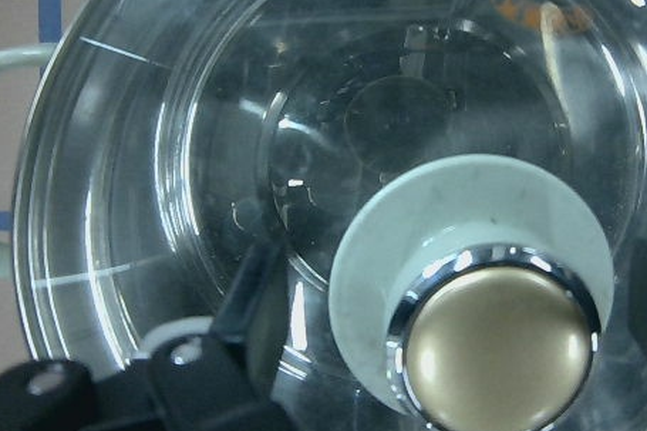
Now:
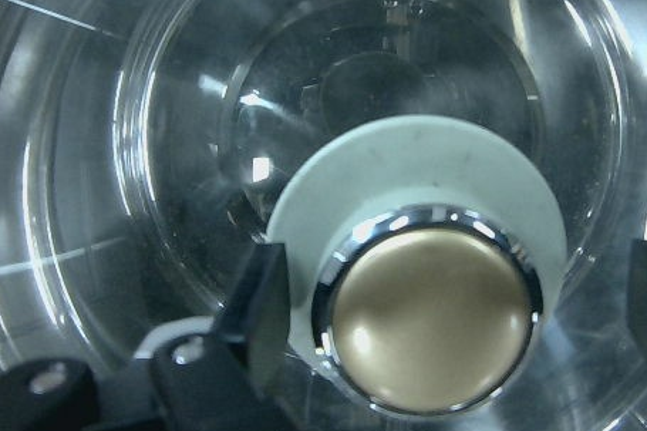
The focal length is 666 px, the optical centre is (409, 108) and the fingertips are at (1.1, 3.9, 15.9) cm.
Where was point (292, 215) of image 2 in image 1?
[357, 250]
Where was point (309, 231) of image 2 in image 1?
[373, 265]
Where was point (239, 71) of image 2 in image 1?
[278, 99]
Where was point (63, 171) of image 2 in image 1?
[122, 189]
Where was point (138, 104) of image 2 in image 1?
[182, 129]
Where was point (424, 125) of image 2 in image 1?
[482, 165]
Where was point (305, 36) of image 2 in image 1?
[340, 65]
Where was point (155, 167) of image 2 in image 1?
[195, 187]
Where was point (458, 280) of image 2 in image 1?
[524, 315]
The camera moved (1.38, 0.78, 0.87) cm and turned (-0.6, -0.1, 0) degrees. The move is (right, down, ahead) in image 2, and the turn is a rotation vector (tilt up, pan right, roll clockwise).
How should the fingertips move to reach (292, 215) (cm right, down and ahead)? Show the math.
Match in image 1: (357, 250)
Lens distortion: small
Corrected for the turn = (357, 250) rotated by (0.6, 0.1, 0) degrees = (358, 243)
Disparity in x = 358 - 292 = 66 px
Pixels from centre = 358 - 409 = -51 px
Depth = (focal length * move right - pixels from centre * move ahead) / disparity = (666 * 1.38 - (-51) * 0.87) / 66 = (919.08 - (-44.37)) / 66 = 963.45 / 66 = 14.6 cm
Right of the camera = (x - centre x) * depth / focal length = (292 - 409) * 14.6 / 666 = -2.6 cm
Down from the camera = (y - centre y) * depth / focal length = (215 - 108) * 14.6 / 666 = 2.3 cm
Offset = (right, down, depth) - fingertips = (-2.6, 2.3, 14.6) - (1.1, 3.9, 15.9) = (-3.7, -1.6, -1.3) cm
Would the fingertips close on that exact spot? no
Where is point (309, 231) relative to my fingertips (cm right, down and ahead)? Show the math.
Match in image 1: (373, 265)
Lens distortion: small
Corrected for the turn = (373, 265) rotated by (0.6, 0.1, 0) degrees = (374, 258)
Disparity in x = 374 - 309 = 65 px
Pixels from centre = 374 - 409 = -35 px
Depth = (focal length * move right - pixels from centre * move ahead) / disparity = (666 * 1.38 - (-35) * 0.87) / 65 = (919.08 - (-30.45)) / 65 = 949.53 / 65 = 14.6 cm
Right of the camera = (x - centre x) * depth / focal length = (309 - 409) * 14.6 / 666 = -2.2 cm
Down from the camera = (y - centre y) * depth / focal length = (231 - 108) * 14.6 / 666 = 2.7 cm
Offset = (right, down, depth) - fingertips = (-2.2, 2.7, 14.6) - (1.1, 3.9, 15.9) = (-3.3, -1.2, -1.3) cm
Would the fingertips close on that exact spot? maybe
